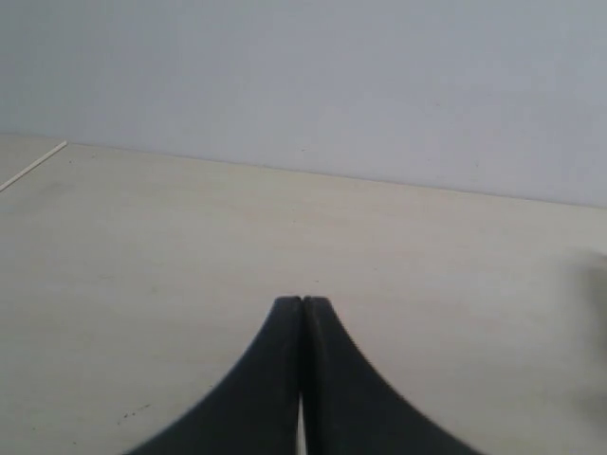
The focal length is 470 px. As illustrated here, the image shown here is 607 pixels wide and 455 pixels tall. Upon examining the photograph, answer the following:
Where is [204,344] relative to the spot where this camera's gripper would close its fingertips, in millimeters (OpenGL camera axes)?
(-83, -83, -270)

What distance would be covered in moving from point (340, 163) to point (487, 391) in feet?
1.327

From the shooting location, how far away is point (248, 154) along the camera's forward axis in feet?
2.339

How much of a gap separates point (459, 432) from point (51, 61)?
67.3 cm

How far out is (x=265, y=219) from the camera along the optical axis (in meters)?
0.582

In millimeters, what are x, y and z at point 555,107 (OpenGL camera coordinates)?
(341, 133, -635)

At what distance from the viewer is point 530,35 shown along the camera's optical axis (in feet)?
1.932

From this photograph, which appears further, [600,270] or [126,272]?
[600,270]

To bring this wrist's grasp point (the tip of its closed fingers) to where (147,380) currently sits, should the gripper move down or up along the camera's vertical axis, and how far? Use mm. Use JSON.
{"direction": "down", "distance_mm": 99}

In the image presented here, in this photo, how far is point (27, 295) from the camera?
0.422 metres

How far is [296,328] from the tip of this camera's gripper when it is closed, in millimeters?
23

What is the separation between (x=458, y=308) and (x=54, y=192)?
0.496 m

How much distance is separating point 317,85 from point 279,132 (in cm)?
9.0

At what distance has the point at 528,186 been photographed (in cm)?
70.1

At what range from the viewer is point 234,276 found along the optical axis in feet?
1.556

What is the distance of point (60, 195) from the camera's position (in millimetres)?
587

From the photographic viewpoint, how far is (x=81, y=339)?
0.382 meters

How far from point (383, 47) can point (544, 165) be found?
295 millimetres

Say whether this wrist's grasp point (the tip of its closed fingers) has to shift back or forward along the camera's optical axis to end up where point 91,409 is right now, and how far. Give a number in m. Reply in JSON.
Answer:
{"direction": "forward", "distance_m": 0.208}

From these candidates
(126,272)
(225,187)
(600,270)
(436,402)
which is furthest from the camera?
(225,187)

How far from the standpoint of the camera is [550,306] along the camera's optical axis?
480mm

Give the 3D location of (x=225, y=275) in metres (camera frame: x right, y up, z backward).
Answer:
(-0.078, -0.070, -0.474)

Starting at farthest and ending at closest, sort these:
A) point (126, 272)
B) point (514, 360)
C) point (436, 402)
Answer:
point (126, 272) → point (514, 360) → point (436, 402)

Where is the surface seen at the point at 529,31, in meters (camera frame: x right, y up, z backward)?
(0.283, 0.218, -0.587)

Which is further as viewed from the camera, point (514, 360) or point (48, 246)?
point (48, 246)

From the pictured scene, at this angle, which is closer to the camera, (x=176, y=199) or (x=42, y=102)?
(x=176, y=199)

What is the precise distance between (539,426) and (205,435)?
1.214ft
